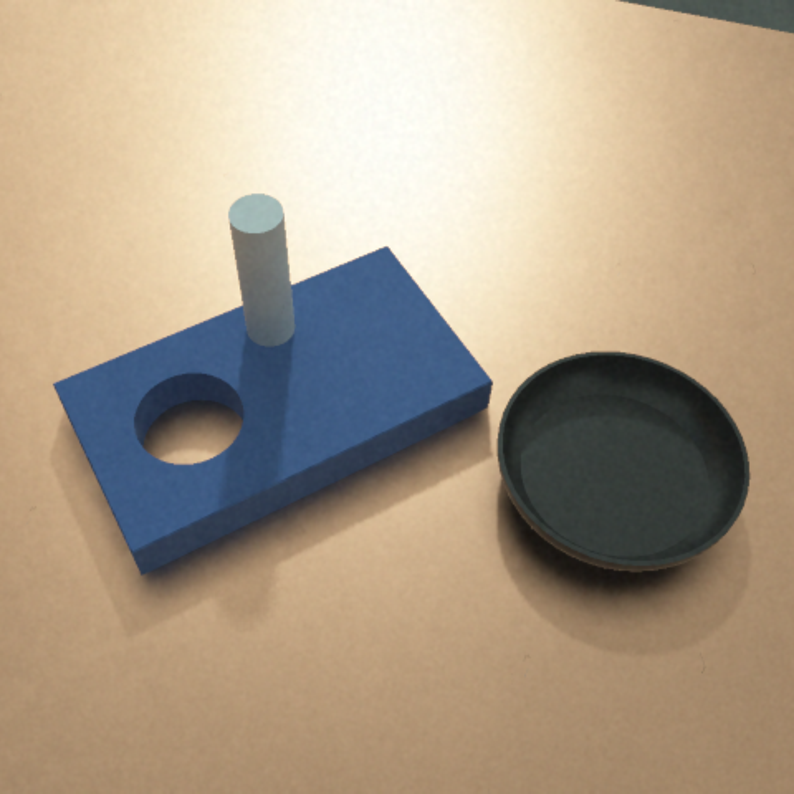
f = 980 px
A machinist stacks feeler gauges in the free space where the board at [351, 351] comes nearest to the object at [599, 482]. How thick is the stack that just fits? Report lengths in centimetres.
0.8 centimetres
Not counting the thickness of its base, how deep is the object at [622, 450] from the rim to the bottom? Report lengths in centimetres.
1.2 centimetres
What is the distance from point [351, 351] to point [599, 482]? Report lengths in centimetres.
9.0 centimetres
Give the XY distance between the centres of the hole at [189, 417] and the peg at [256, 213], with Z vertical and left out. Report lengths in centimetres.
4.3 centimetres
